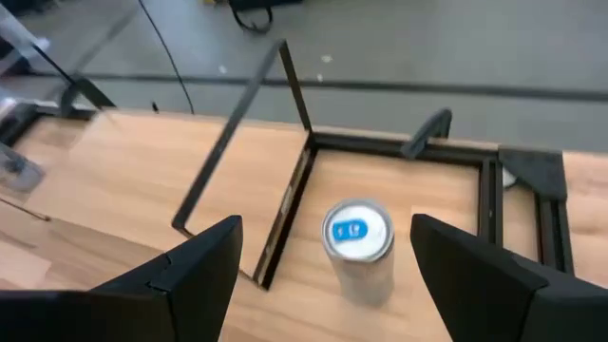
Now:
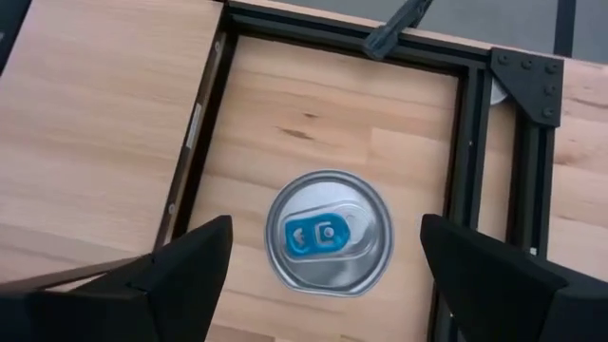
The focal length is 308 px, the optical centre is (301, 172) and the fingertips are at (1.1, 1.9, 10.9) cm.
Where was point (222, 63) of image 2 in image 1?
[307, 166]
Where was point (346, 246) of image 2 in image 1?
[366, 236]
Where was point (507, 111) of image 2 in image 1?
[526, 193]
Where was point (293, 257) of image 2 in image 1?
[336, 241]
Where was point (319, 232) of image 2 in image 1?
[351, 228]
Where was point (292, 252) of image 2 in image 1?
[336, 238]
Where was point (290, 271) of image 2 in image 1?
[335, 249]
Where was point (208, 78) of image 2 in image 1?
[297, 173]
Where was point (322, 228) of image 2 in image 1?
[353, 226]
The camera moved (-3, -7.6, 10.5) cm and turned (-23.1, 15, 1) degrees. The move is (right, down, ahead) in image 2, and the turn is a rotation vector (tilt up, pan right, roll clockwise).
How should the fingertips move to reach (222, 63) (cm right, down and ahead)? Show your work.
In image 1: (307, 166)
Lens distortion: small
Without the rotation = (307, 166) rotated by (23.1, -15, -1) degrees = (219, 31)
Disparity in y = 31 − 63 = -32 px
Pixels from centre = 31 − 172 = -141 px
Depth = (focal length × move down − pixels from centre × move ahead) / disparity = (308 × (-7.6) − (-141) × 10.5) / (-32) = (-2340.8 − (-1480.5)) / (-32) = -860.3 / (-32) = 26.9 cm
Right of the camera = (x − centre x) × depth / focal length = (222 − 301) × 26.9 / 308 = -6.9 cm
Down from the camera = (y − centre y) × depth / focal length = (63 − 172) × 26.9 / 308 = -9.5 cm
Offset = (right, down, depth) − fingertips = (-6.9, -9.5, 26.9) − (1.1, 1.9, 10.9) = (-8.0, -11.4, 16.0) cm
Would the fingertips close on that exact spot? no
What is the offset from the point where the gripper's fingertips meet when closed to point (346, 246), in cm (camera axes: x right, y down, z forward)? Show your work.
In image 1: (366, 236)
Lens distortion: small
Without the rotation = (366, 236) rotated by (23.1, -15, -1) degrees = (283, 109)
Disparity in y = 109 − 246 = -137 px
Pixels from centre = 109 − 172 = -63 px
Depth = (focal length × move down − pixels from centre × move ahead) / disparity = (308 × (-7.6) − (-63) × 10.5) / (-137) = (-2340.8 − (-661.5)) / (-137) = -1679.3 / (-137) = 12.3 cm
Right of the camera = (x − centre x) × depth / focal length = (346 − 301) × 12.3 / 308 = 1.8 cm
Down from the camera = (y − centre y) × depth / focal length = (246 − 172) × 12.3 / 308 = 3.0 cm
Offset = (right, down, depth) − fingertips = (1.8, 3.0, 12.3) − (1.1, 1.9, 10.9) = (0.7, 1.1, 1.4) cm
Would the fingertips close on that exact spot? maybe
